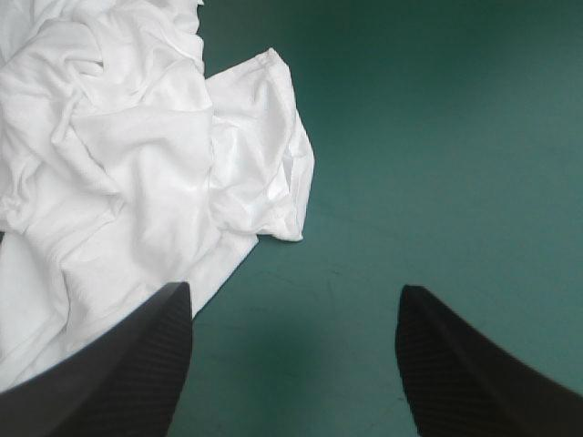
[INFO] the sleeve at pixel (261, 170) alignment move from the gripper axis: 2.5 cm to the left and 3.2 cm down
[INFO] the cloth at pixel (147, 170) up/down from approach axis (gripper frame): 2.2 cm down
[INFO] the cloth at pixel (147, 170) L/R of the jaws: left
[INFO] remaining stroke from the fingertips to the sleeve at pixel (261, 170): 23.4 cm
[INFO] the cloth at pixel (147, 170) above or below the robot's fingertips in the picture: above
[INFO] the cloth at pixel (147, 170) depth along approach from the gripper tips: 20.1 cm
